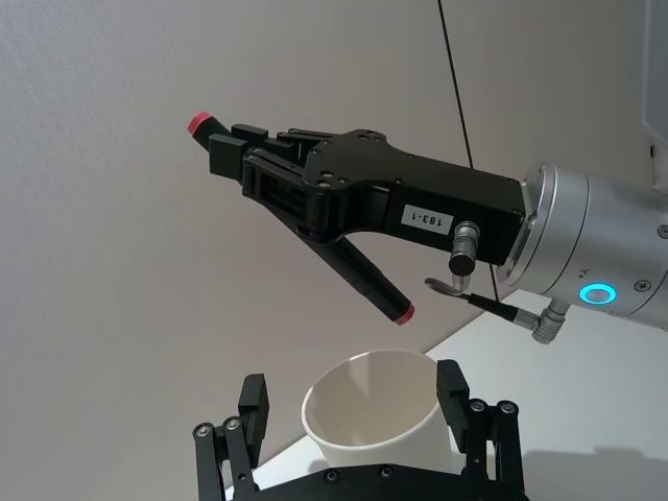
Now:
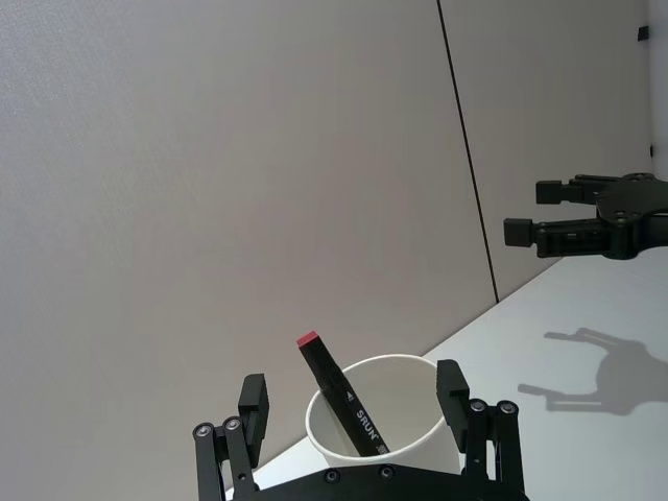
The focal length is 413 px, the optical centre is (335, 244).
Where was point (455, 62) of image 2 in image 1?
[456, 62]
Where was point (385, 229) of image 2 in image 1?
hidden
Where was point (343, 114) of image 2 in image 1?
[344, 113]
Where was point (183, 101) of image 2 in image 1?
[183, 99]
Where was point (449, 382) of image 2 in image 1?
on the gripper
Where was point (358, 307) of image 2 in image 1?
[357, 307]
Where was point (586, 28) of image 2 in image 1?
[586, 29]
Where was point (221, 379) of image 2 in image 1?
[220, 378]
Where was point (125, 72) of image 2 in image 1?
[125, 70]
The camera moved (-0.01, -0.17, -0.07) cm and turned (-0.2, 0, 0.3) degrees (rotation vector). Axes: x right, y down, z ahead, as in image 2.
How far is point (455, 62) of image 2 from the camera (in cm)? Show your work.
Same point in image 1: (456, 62)
Lens distortion: small
With the camera's turn undone = (456, 62) rotated by (0.2, 0, -0.3) degrees = (455, 60)
Shift in y = 60 - 62 = -2 px, too small to triangulate
Estimated depth ~ 43.2 cm
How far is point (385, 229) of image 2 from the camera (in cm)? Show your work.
Same point in image 1: hidden, so can't triangulate
Estimated depth ~ 41.3 cm
